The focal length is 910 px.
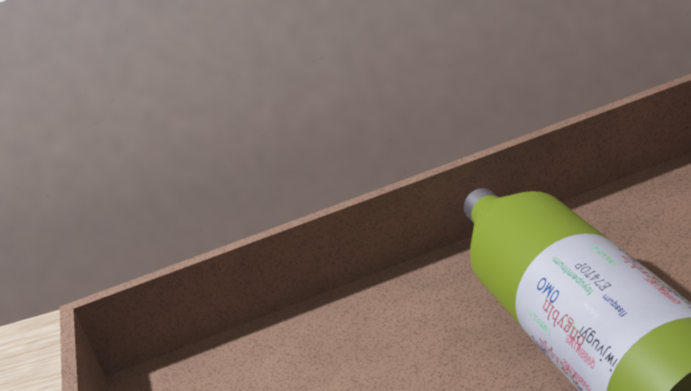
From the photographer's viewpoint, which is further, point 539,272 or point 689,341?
point 539,272

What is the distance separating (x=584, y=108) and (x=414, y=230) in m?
0.39

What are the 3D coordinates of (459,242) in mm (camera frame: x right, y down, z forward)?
(103, 42, 817)

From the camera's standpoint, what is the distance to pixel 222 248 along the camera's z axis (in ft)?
2.51

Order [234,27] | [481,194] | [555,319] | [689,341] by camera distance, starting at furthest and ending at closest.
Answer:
[234,27] > [481,194] > [555,319] > [689,341]

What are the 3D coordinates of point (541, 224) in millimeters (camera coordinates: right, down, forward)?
(139, 20, 645)

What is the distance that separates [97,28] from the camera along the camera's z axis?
0.97m

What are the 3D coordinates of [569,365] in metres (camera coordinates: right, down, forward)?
(0.140, 0.106, 0.567)

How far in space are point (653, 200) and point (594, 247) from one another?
0.22 m

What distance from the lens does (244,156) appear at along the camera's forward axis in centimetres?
105.6

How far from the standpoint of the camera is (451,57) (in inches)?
40.87

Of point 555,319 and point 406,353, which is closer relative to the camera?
point 555,319

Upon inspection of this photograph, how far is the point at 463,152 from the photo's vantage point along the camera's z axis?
43.01 inches

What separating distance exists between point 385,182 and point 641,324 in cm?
58.9

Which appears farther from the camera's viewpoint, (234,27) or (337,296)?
(234,27)

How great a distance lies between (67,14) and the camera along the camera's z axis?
95.9 cm

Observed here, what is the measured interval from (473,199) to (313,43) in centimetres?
33.3

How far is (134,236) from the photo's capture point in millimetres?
1081

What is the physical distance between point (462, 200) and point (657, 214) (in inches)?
6.52

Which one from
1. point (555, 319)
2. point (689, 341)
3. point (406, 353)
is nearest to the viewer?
point (689, 341)

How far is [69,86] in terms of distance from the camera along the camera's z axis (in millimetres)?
993

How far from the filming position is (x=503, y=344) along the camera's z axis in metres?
0.68

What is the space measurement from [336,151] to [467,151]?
15.8 cm
